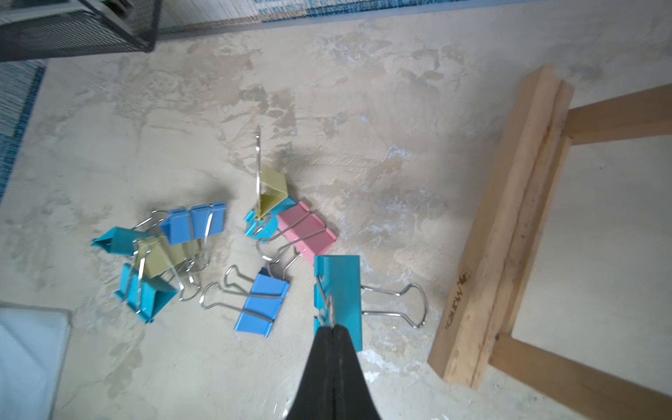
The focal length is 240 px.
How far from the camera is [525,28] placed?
0.715 ft

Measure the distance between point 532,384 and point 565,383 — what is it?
1.5 centimetres

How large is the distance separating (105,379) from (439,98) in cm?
45.3

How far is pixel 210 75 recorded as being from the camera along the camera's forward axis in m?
0.303

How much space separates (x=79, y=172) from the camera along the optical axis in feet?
1.097

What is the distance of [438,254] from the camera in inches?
7.97

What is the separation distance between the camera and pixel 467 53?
227mm

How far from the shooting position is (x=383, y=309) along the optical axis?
0.206m

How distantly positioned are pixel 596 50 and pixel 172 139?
1.452 ft

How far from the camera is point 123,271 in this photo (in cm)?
22.7

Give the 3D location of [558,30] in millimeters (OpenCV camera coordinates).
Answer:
(203, -148, 211)

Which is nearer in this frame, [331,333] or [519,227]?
[331,333]

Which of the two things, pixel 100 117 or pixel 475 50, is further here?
pixel 100 117

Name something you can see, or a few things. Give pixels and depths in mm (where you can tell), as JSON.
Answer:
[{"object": "wooden stand", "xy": [510, 237], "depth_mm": 146}, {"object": "teal binder clip", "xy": [342, 287]}]

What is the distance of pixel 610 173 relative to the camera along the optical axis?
0.598 feet

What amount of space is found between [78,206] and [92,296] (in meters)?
0.121

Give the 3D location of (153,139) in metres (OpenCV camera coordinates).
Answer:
(-0.234, -0.083, 0.309)

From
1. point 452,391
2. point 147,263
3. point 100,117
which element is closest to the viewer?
point 452,391
